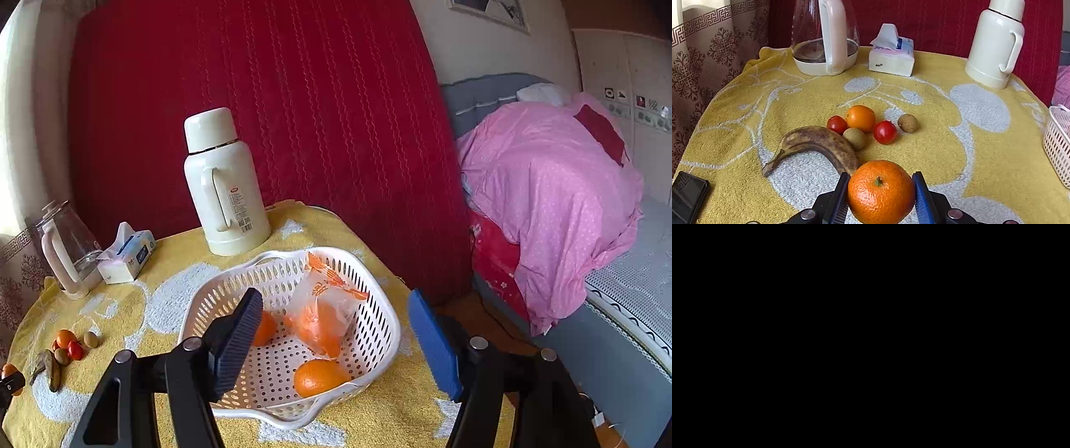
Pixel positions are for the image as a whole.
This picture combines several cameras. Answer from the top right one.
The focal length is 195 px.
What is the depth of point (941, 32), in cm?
82.1
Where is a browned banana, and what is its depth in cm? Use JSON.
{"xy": [817, 145], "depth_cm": 21.7}
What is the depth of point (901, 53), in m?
0.374
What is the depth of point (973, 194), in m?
0.201
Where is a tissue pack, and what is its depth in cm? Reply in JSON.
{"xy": [892, 59], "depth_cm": 37.9}
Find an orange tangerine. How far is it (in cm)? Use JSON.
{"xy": [881, 193], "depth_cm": 9.3}
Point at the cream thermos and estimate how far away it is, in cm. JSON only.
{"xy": [997, 39], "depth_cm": 34.7}
